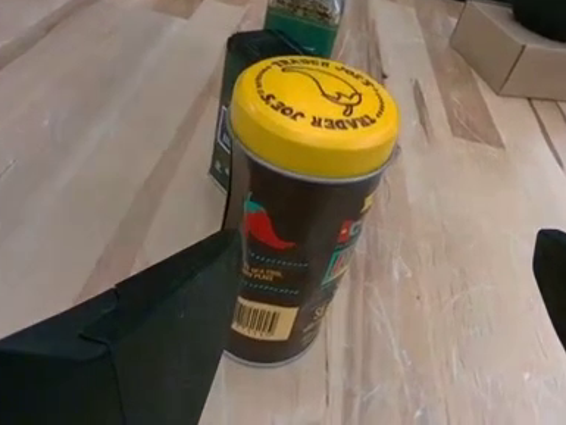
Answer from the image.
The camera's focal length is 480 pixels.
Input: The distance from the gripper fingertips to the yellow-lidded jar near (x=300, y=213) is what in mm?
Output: 33 millimetres.
